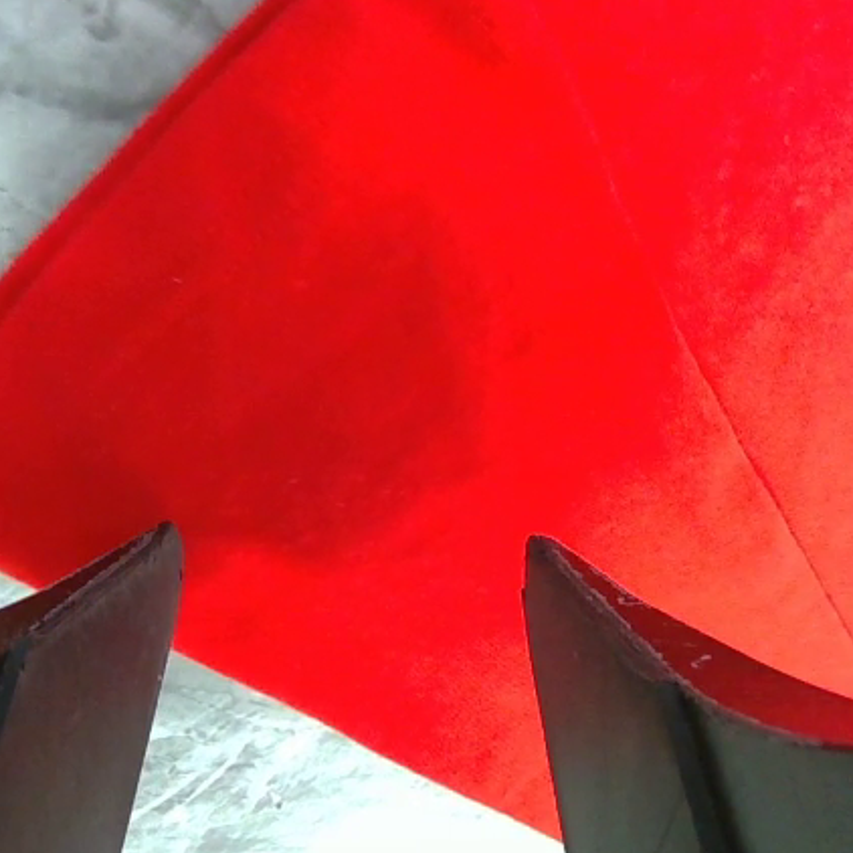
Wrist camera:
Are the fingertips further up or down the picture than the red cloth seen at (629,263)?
In the picture, the fingertips appear further down.

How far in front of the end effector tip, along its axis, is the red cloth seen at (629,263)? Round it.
4 cm in the pointing direction.

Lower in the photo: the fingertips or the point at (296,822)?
The point at (296,822) is lower in the photo.

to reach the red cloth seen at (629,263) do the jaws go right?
yep

